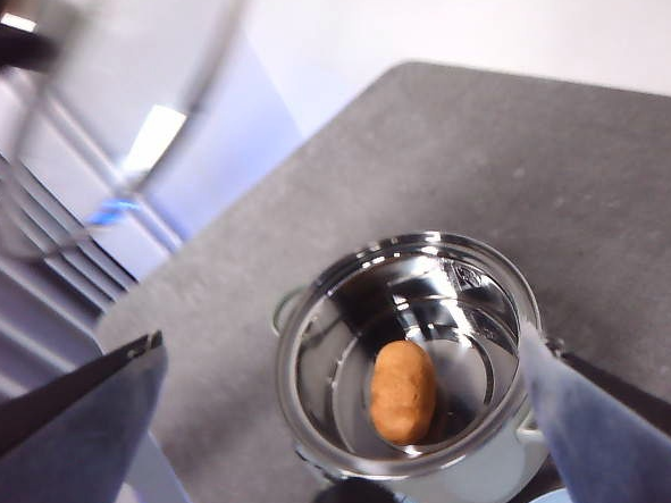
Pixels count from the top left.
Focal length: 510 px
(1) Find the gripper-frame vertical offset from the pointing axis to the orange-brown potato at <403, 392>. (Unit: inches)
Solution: Down: 8.0 in
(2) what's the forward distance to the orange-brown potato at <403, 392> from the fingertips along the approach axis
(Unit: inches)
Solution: Around 9.8 in
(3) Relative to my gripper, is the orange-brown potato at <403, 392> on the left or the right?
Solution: Right
